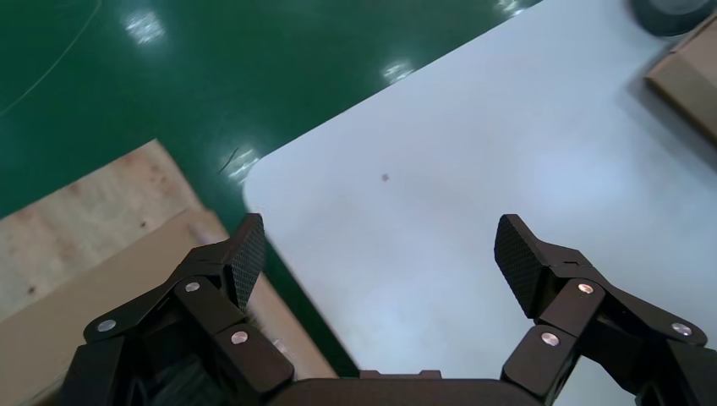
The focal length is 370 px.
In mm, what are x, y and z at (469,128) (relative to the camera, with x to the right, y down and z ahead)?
(143, -103, 477)

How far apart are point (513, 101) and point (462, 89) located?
0.07m

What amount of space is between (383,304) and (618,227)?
324mm

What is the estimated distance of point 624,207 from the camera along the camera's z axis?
478 millimetres

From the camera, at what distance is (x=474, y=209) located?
1.478 ft

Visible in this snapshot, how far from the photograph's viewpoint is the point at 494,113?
0.48 metres

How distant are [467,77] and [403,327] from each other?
0.34 m

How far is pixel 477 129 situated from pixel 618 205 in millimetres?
210

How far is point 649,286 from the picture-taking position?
18.01 inches

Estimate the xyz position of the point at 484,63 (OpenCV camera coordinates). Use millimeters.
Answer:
(172, -196, 500)

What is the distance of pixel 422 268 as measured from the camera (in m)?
0.42

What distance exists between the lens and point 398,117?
1.546 ft

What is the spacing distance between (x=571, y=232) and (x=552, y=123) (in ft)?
0.48

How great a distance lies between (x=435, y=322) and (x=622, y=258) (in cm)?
26.2

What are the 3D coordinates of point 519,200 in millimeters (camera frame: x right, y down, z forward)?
(201, -9, 460)

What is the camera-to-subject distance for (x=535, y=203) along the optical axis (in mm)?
462

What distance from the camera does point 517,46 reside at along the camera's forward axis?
1.680 ft

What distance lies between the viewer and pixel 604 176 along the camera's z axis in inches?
19.06
